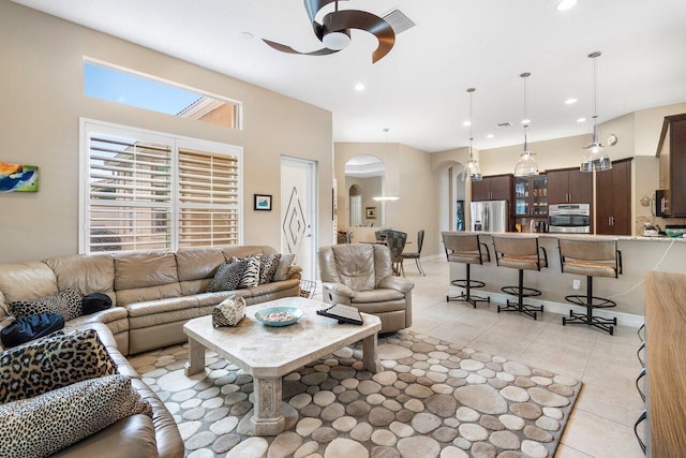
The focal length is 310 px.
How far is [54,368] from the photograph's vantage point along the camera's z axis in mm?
1094

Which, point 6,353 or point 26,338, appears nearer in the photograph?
point 6,353

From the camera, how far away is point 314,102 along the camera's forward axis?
17.3 ft

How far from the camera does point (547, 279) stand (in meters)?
4.25

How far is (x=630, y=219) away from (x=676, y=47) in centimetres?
312

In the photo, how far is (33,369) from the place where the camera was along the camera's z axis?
3.53 ft

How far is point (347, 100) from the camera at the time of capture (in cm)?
516

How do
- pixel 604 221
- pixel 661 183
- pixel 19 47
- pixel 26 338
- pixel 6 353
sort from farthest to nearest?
pixel 604 221 → pixel 661 183 → pixel 19 47 → pixel 26 338 → pixel 6 353

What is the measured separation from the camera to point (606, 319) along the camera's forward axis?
12.4 feet

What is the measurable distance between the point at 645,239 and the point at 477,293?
6.87 ft

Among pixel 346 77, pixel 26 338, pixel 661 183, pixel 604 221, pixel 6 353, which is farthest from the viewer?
pixel 604 221

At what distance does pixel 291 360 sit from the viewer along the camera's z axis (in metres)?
1.89

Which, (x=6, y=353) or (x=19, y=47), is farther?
(x=19, y=47)

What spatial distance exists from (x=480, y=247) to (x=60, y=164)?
17.2ft

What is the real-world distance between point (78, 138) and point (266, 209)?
2.31 m

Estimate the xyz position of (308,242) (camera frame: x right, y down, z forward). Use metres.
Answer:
(-0.62, 0.25, 5.55)

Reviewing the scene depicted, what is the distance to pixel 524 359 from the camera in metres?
2.81

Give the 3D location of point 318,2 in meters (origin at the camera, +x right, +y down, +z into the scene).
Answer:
(-0.16, -1.46, 2.01)

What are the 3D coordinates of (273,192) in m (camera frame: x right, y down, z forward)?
(-1.09, -0.57, 4.92)

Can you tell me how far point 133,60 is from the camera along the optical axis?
359cm

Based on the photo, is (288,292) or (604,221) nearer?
(288,292)

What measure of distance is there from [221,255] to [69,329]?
1710 mm

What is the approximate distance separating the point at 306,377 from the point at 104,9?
383 centimetres
